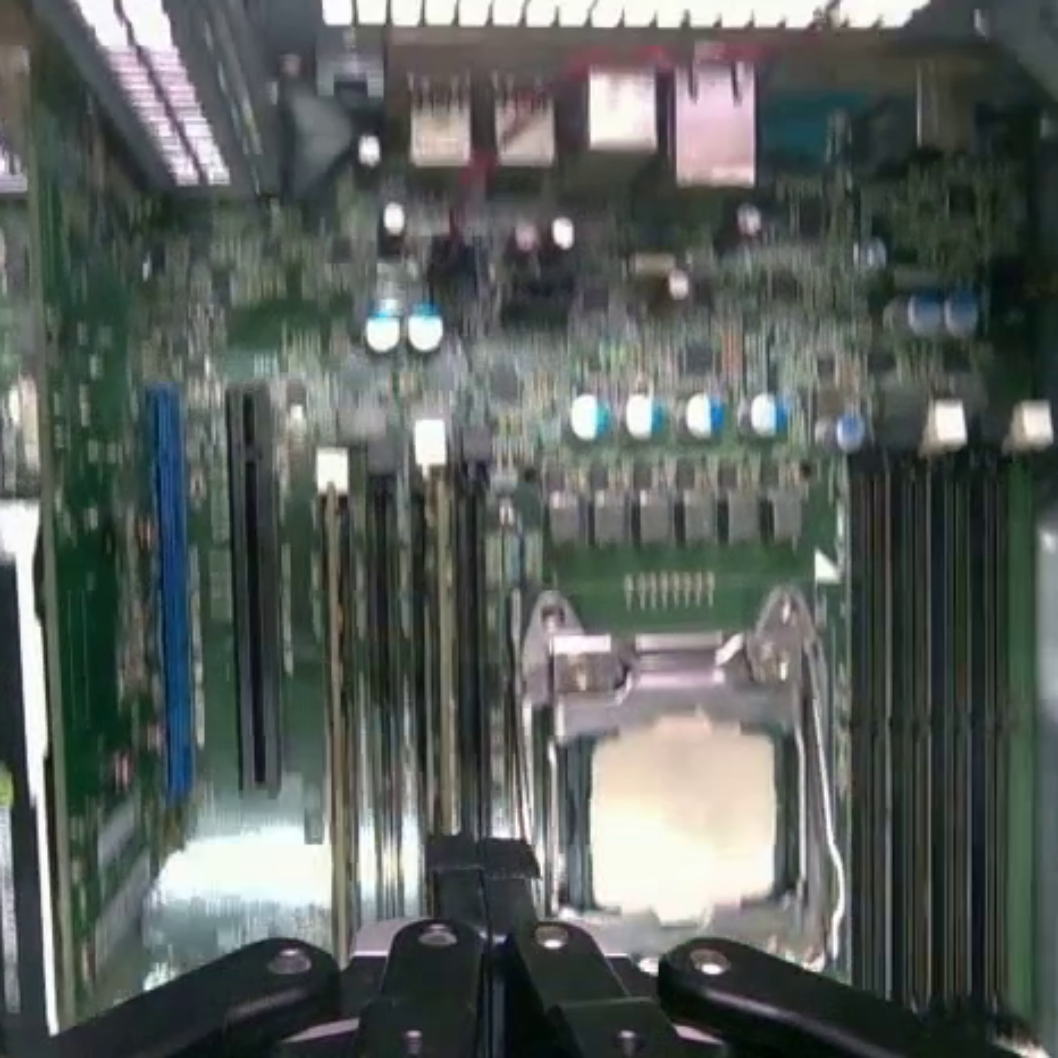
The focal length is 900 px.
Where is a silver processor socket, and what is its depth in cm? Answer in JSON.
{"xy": [677, 816], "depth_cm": 20.5}
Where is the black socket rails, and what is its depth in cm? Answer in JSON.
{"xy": [402, 657], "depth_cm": 20.6}
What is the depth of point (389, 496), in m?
0.203
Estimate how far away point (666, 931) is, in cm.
20.7
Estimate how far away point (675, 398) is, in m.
0.209
